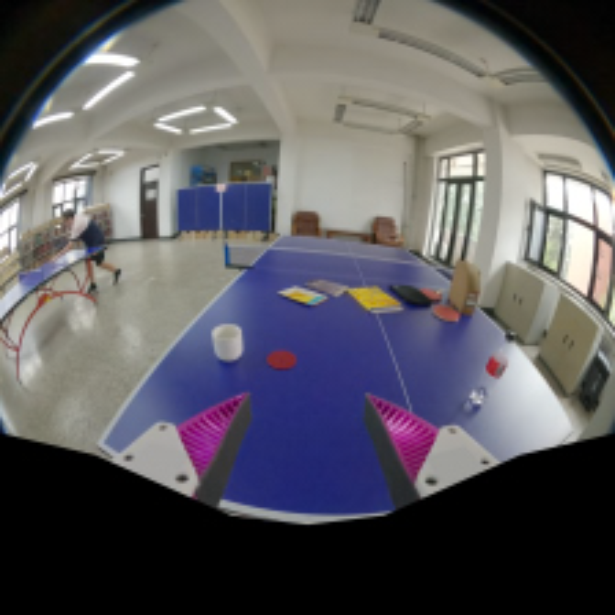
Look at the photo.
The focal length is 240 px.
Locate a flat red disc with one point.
(278,358)
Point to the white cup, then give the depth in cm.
(229,344), 65.9 cm
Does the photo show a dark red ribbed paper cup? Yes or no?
No
